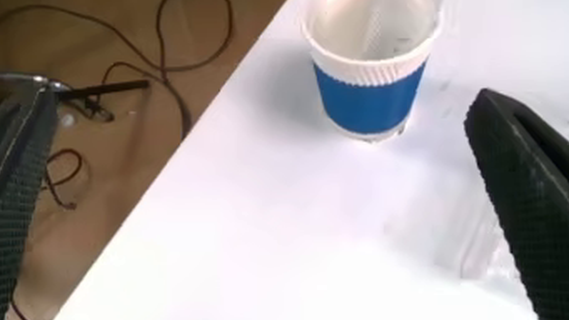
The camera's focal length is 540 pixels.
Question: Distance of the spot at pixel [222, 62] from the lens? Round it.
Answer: Roughly 146 cm from the viewpoint.

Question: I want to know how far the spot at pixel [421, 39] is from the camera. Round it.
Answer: Roughly 31 cm.

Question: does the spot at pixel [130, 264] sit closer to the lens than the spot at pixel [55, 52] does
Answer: Yes.

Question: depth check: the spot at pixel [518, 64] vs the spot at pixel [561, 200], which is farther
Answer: Probably the spot at pixel [518, 64].

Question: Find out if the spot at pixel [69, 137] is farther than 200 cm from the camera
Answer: No.

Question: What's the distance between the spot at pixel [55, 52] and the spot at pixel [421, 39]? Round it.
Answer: roughly 150 cm

